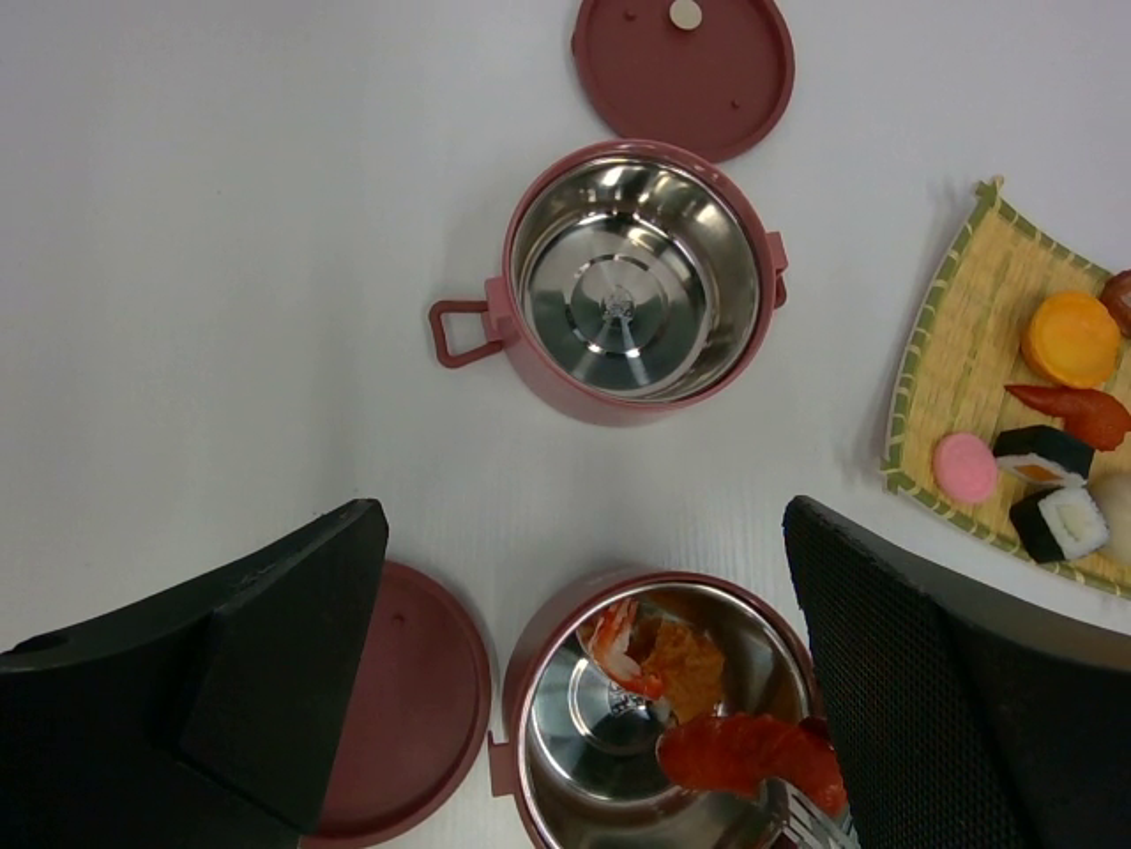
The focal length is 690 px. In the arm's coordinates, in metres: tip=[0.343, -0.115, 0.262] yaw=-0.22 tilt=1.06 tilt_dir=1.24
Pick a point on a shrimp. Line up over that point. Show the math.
Shrimp: pixel (607, 646)
Spot straight below the gripper: (500, 537)
Offset right in the picture ≈ 0.053 m
Offset up in the picture ≈ -0.056 m
Picture right, in the arm's axes = (cos(yaw), sin(yaw)) = (cos(-0.22), sin(-0.22)) = (0.976, -0.218)
Picture up, in the arm's axes = (-sin(yaw), cos(yaw)) = (0.218, 0.976)
Move = offset right · picture right + offset up · picture up = 0.053 · (0.976, -0.218) + (-0.056) · (0.218, 0.976) = (0.040, -0.066) m
Goal = tip + move = (0.343, -0.115) + (0.040, -0.066) = (0.383, -0.181) m
Distance to move = √(0.040² + (-0.066)²) = 0.077 m
Lined up before the move (within 0.02 m)? 0.077 ≥ 0.02, so no
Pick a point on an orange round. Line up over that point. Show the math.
Orange round: pixel (1070, 345)
Spot straight below the gripper: (500, 537)
Offset right in the picture ≈ 0.354 m
Offset up in the picture ≈ 0.121 m
Picture right, in the arm's axes = (cos(yaw), sin(yaw)) = (cos(-0.22), sin(-0.22)) = (0.976, -0.218)
Picture up, in the arm's axes = (-sin(yaw), cos(yaw)) = (0.218, 0.976)
Move = offset right · picture right + offset up · picture up = 0.354 · (0.976, -0.218) + 0.121 · (0.218, 0.976) = (0.372, 0.041) m
Goal = tip + move = (0.343, -0.115) + (0.372, 0.041) = (0.715, -0.074) m
Distance to move = √(0.372² + 0.041²) = 0.374 m
Lined up before the move (within 0.02 m)? 0.374 ≥ 0.02, so no
